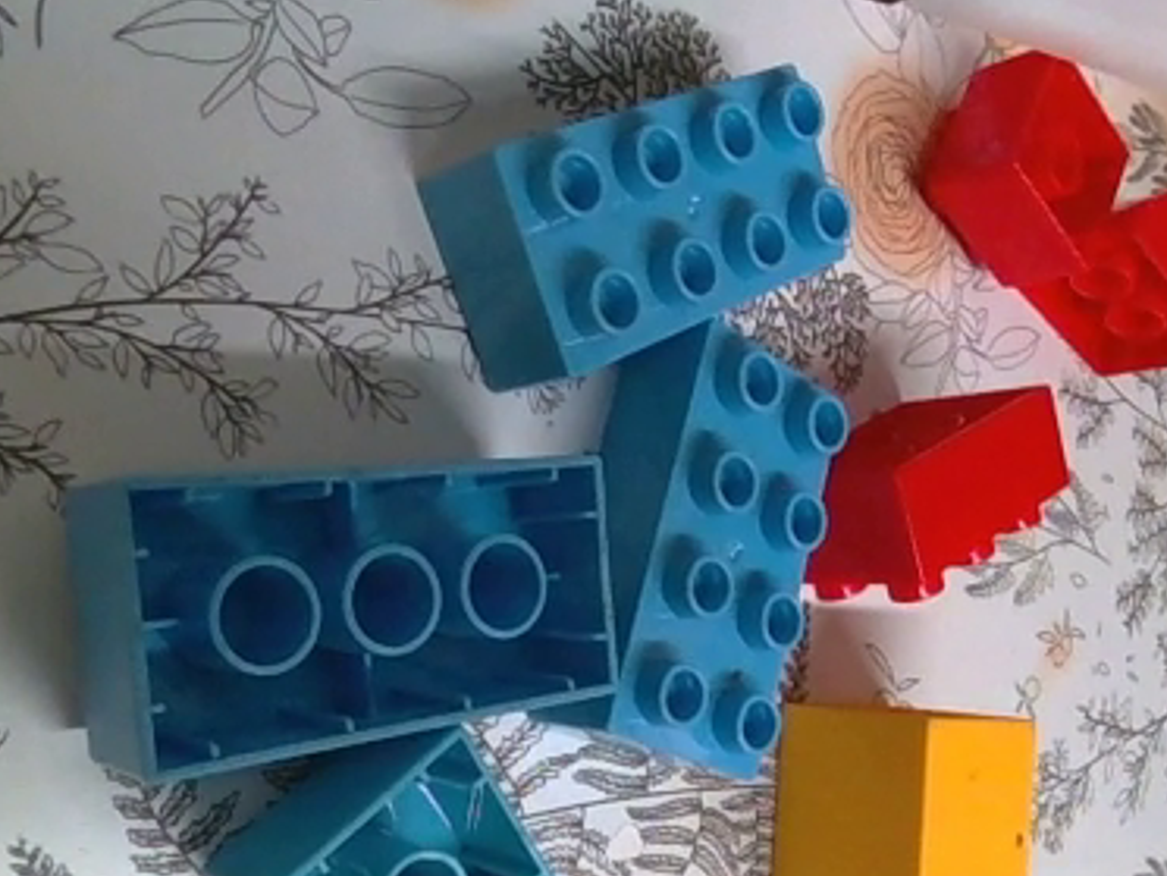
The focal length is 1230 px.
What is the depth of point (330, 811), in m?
0.144
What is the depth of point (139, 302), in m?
0.147
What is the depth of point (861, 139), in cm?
23.1
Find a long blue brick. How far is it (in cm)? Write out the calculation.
Location: (271, 620)
Opposite edges: (81, 636), (605, 585)
Apparent span = √((605 − 81)² + (636 − 585)²) = 526 px
Actual span ≈ 6.5 cm
Depth = focal length × actual span / apparent span = 1230 × 6.5 / 526 = 15.2 cm
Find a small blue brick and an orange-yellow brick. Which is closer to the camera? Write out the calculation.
Small blue brick: pixel (600, 237), depth ≈ 16.7 cm
Orange-yellow brick: pixel (905, 808), depth ≈ 19.6 cm
Comparison: 16.7 < 19.6
Closer to the camera: small blue brick
